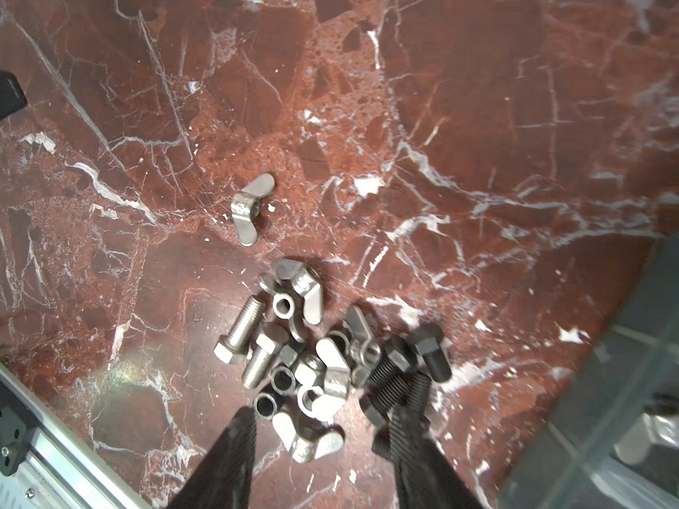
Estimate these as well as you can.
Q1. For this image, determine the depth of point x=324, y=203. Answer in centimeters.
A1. 21.9 centimeters

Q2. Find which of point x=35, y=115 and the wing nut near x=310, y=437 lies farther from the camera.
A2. point x=35, y=115

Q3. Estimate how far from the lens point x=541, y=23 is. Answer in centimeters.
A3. 18.8 centimeters

